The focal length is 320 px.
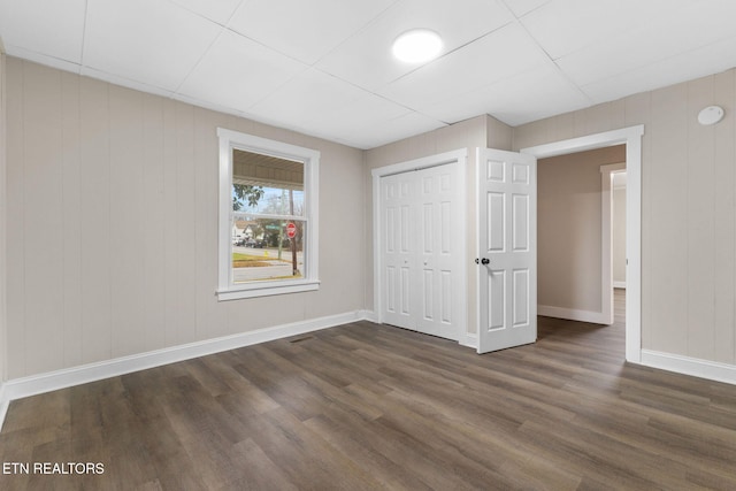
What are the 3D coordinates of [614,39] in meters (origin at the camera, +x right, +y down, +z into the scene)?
(1.71, -1.43, 2.24)

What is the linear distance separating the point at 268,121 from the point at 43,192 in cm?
215

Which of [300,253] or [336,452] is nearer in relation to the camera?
[336,452]

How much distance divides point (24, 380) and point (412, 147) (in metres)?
4.42

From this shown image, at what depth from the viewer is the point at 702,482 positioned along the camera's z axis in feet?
5.12

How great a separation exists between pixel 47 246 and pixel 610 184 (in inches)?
254

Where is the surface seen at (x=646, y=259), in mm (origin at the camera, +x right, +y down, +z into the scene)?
(2634, 130, 3043)

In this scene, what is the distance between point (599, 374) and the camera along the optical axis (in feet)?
9.34

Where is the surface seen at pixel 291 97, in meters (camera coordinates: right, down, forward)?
(-0.75, -1.46, 3.17)

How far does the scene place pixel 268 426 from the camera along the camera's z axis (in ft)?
6.82

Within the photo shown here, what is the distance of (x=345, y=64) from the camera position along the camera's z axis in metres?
2.59

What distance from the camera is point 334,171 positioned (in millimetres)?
4629

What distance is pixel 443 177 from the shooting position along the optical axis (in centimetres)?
404

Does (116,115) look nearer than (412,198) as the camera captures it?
Yes

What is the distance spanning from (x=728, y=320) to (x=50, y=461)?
4.81 metres

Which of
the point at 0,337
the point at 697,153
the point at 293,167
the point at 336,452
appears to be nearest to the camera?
the point at 336,452

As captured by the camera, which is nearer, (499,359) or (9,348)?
(9,348)

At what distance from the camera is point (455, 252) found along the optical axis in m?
3.89

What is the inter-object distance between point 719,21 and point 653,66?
53 centimetres

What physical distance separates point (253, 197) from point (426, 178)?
2184 mm

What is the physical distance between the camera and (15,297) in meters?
2.43

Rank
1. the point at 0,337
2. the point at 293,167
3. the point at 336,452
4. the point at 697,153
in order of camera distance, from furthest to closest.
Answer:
the point at 293,167 → the point at 697,153 → the point at 0,337 → the point at 336,452

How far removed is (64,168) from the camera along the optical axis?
104 inches
